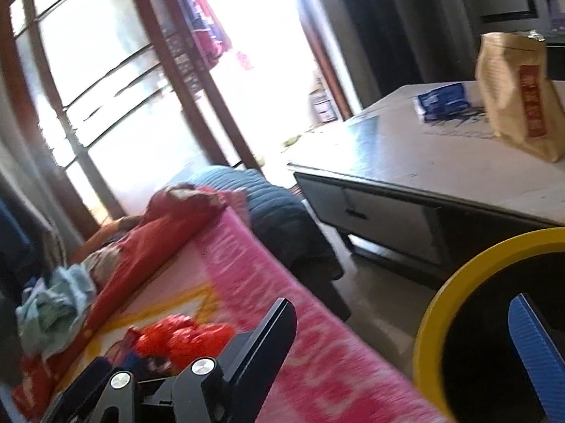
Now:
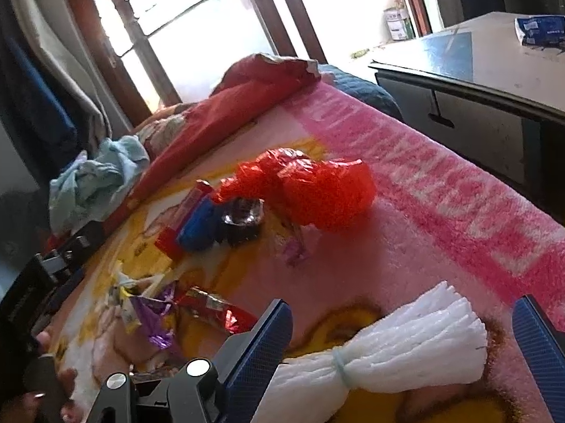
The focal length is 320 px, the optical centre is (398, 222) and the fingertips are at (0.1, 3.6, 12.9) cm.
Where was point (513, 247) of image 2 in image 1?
[334, 393]
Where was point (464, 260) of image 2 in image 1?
[298, 405]
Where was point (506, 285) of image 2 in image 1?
out of view
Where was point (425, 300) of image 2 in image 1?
out of view
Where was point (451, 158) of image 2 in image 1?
[302, 306]
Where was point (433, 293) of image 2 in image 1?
out of view
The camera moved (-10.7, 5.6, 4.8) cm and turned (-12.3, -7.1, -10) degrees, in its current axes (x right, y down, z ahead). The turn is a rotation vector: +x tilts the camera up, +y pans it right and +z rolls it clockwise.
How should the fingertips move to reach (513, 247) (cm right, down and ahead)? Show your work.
Same point in image 1: (334, 393)
Lens distortion: too large to triangulate
Estimated depth ≈ 18.5 cm
Right of the camera ≈ 6.9 cm
Down from the camera ≈ 1.5 cm
From the fingertips = (right, down, depth) − fingertips = (6.9, 1.5, 18.5) − (0.1, 3.6, 12.9) = (6.8, -2.1, 5.6) cm
Between the fingers? no
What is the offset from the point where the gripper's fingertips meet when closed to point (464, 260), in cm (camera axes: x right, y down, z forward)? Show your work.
Same point in image 1: (298, 405)
Lens distortion: too large to triangulate
Estimated depth ≈ 18.9 cm
Right of the camera = (x − centre x) × depth / focal length = (464 − 398) × 18.9 / 320 = 3.9 cm
Down from the camera = (y − centre y) × depth / focal length = (260 − 222) × 18.9 / 320 = 2.2 cm
From the fingertips = (right, down, depth) − fingertips = (3.9, 2.2, 18.9) − (0.1, 3.6, 12.9) = (3.8, -1.4, 6.0) cm
Between the fingers? no
